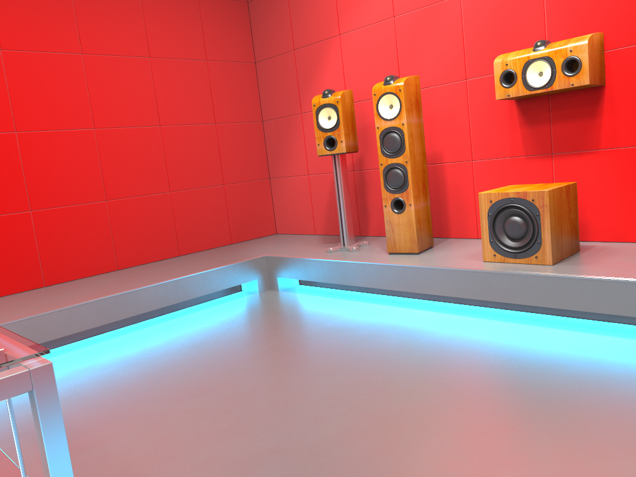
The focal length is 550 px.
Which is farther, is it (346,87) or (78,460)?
(346,87)

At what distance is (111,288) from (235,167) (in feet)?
5.58

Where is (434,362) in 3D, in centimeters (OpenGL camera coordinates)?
(48, -51, -225)

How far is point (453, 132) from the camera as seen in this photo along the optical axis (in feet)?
11.6

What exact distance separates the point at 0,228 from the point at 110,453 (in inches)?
86.2

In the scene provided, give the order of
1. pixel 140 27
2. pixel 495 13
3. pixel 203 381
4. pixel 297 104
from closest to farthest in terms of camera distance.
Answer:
pixel 203 381 < pixel 495 13 < pixel 140 27 < pixel 297 104

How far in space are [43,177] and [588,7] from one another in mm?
3358

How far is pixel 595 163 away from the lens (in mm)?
2960

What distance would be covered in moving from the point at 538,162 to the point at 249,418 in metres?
2.23

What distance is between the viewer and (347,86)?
408 cm

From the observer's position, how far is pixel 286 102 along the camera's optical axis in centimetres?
457

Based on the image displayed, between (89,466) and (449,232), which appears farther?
(449,232)

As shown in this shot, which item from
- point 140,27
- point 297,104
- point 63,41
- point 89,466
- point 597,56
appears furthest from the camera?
point 297,104

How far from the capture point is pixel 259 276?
12.5ft

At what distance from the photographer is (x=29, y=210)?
3516mm

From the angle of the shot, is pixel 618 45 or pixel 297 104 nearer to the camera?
pixel 618 45

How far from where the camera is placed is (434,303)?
309 cm

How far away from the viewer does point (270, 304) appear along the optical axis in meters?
3.50

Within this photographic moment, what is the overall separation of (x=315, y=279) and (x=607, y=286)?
5.72 ft

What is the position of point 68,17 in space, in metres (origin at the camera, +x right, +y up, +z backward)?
(-1.66, 1.47, -3.65)

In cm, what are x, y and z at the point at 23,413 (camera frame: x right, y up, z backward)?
(-118, -70, -220)

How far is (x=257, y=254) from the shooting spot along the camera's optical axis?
3.95 meters

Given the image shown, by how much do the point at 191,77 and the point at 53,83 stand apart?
1057mm
